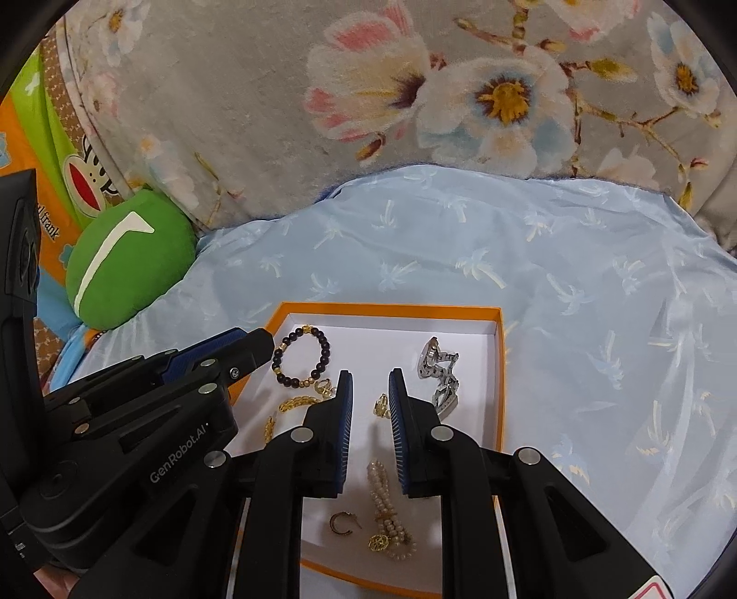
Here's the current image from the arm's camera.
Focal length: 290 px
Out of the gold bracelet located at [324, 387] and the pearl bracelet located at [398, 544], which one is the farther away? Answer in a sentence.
Given the gold bracelet located at [324, 387] and the pearl bracelet located at [398, 544], the farther one from the lens is the gold bracelet.
